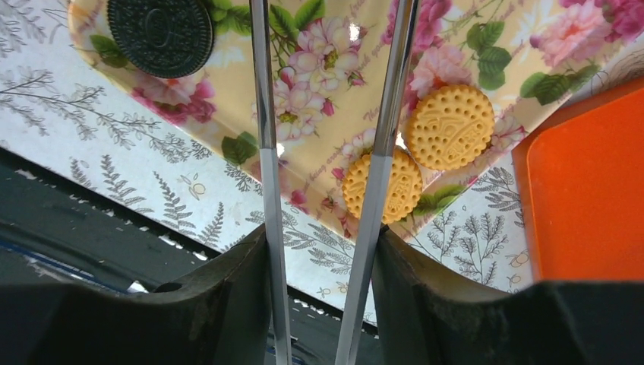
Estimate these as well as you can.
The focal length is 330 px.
> Any idea how wide the golden cookie is?
Around 4.8 centimetres across.
> Give me the direct distance from the flowered tray at (x=471, y=46) to the golden cookie at (x=449, y=125).
About 4.1 centimetres.
